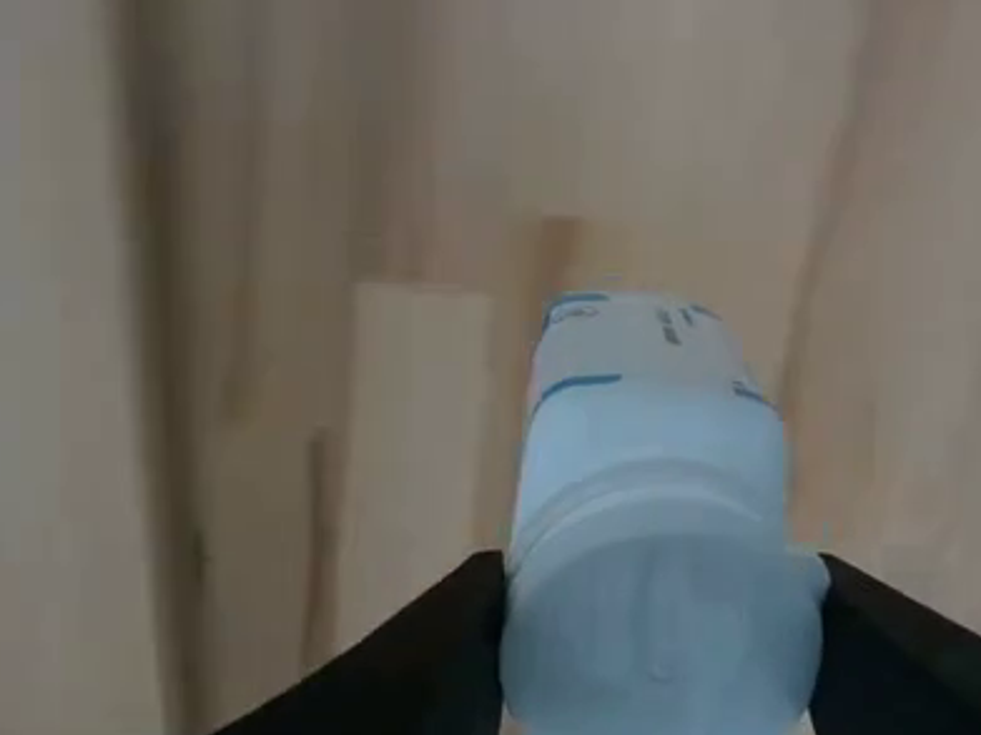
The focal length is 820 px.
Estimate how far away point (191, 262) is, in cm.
23.9
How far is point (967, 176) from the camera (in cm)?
23.9
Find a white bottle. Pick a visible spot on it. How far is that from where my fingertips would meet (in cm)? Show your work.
Where the fingertips would meet: pixel (663, 601), depth ≈ 11.0 cm
White bottle: pixel (663, 630), depth ≈ 9.1 cm
Ahead = object depth - fingertip depth = 9.1 - 11.0 = -1.9 cm
Right of the fingertips ≈ -0.2 cm
Down from the fingertips ≈ 0.0 cm
Total distance = sqrt(ahead^2 + right^2 + down^2) = sqrt((-1.9)^2 + (-0.2)^2 + 0.0^2) = 1.9 cm
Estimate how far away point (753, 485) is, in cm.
10.0
